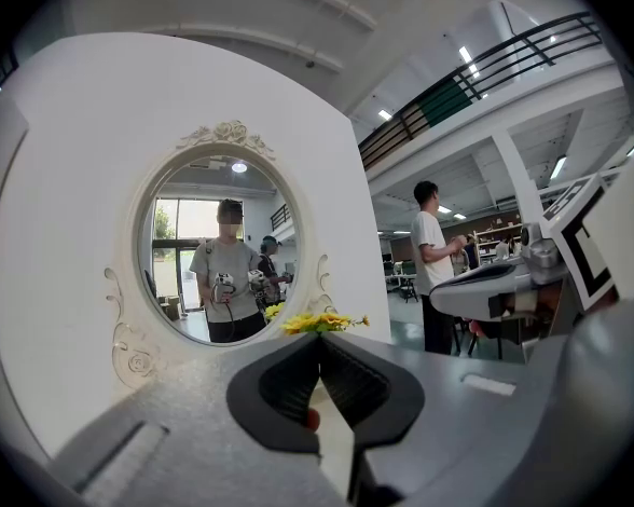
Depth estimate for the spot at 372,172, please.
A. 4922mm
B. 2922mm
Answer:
B
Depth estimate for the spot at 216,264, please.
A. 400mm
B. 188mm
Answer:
A
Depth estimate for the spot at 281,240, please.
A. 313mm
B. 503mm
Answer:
B
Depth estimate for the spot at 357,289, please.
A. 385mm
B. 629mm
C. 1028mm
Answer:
B
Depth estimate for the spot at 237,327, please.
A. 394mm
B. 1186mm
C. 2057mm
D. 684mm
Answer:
A
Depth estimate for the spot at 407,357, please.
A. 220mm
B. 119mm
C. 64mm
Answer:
C
